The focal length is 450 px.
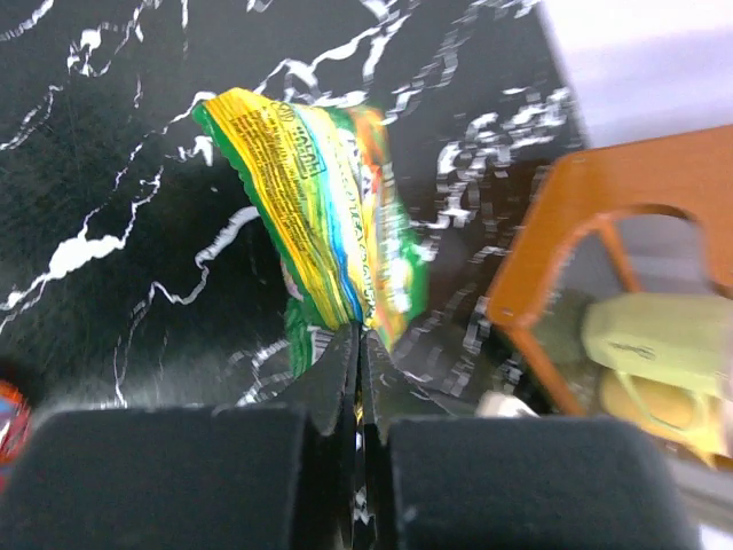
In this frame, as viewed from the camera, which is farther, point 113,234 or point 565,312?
point 565,312

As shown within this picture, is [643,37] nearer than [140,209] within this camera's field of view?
No

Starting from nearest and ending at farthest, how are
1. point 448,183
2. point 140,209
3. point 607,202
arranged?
point 140,209 < point 448,183 < point 607,202

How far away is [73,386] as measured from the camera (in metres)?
0.175

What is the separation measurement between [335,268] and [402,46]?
21.2 centimetres

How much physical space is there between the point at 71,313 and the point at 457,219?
241mm

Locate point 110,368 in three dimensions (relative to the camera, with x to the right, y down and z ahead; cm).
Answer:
(-10.7, 3.7, 18.3)

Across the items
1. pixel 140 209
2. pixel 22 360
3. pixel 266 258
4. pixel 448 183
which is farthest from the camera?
pixel 448 183

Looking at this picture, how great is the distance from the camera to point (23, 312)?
0.538 feet

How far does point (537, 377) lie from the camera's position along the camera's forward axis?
0.380 meters

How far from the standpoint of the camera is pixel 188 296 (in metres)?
0.203

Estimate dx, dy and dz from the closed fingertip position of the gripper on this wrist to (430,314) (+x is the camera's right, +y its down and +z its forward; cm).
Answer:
(4.4, 0.5, 15.8)

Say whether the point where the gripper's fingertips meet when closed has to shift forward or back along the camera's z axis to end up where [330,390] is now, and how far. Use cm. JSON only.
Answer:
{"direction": "back", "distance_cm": 6.1}

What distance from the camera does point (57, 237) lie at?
17.0 centimetres

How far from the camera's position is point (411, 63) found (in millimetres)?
288

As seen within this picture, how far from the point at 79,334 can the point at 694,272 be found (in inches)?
22.81

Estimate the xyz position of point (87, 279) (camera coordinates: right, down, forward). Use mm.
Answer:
(-112, 0, 177)

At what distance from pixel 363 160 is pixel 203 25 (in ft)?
0.389

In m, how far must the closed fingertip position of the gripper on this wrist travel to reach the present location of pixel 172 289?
0.099

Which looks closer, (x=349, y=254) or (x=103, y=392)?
(x=349, y=254)

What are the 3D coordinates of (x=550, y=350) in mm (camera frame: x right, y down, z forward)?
(167, 65, 409)

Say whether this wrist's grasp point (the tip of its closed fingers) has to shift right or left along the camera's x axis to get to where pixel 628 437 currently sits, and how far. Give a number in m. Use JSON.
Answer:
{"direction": "right", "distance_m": 0.021}

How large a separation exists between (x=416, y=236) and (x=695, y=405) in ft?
0.923

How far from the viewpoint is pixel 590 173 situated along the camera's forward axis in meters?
0.373

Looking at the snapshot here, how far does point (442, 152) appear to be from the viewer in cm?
31.0

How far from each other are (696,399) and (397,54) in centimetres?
35.6

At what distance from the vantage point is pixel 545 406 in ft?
1.358
